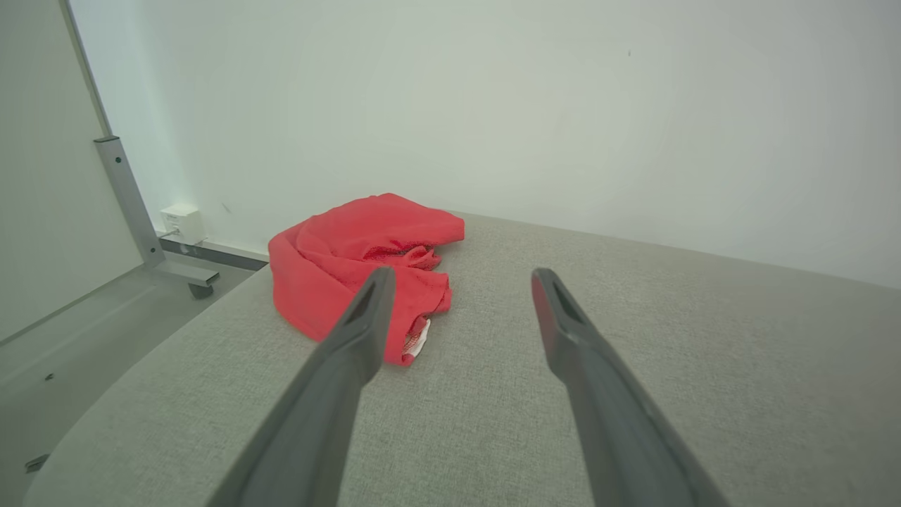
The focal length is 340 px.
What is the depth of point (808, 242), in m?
0.589
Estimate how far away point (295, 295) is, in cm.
29.7
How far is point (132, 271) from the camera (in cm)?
85.1
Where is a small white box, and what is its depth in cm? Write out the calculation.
Position in the image: (181, 221)
Edges: (177, 204), (190, 245)
Size in the image = √((190 - 177)² + (245 - 204)²) = 43 px
Actual size ≈ 11.2 cm
Depth = focal length × actual size / size in the image = 340 × 11.2 / 43 = 88.6 cm
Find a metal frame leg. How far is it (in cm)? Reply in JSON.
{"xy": [129, 204], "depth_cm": 77.0}
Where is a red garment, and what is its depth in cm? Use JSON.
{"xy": [352, 261], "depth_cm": 32.4}
